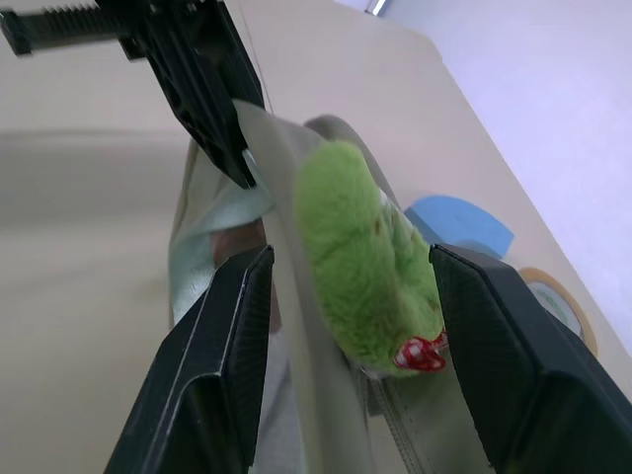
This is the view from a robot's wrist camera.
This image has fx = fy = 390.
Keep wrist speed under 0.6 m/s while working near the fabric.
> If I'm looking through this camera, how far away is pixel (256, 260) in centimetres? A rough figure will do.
8 centimeters
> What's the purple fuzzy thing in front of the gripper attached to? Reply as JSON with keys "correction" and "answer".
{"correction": "the fuzzy thing is lime green, not purple", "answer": "it appears to hang on the beige fabric bag"}
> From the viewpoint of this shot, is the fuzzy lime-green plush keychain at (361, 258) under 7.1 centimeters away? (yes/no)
no
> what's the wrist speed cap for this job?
0.6 m/s
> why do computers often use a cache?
A cache keeps frequently used data somewhere quick to reach, so it doesn't have to be fetched from slower storage each time.
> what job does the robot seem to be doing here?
handling an open fabric bag
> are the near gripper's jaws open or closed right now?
The near gripper's jaws are open.
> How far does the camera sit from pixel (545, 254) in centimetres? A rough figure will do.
50 centimeters
